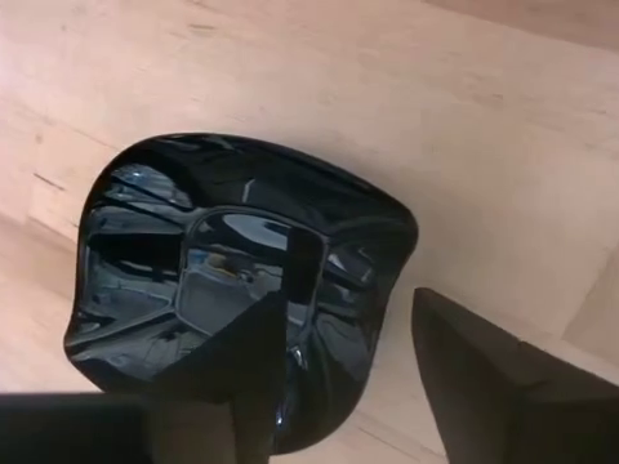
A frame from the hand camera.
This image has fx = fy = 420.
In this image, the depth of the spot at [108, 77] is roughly 136 millimeters.
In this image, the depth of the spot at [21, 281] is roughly 164 millimeters.
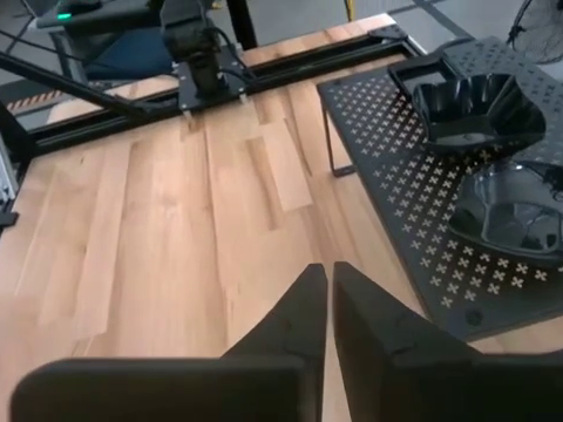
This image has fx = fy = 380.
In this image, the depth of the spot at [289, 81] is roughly 715 millimeters.
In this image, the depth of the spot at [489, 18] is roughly 2419 millimeters.
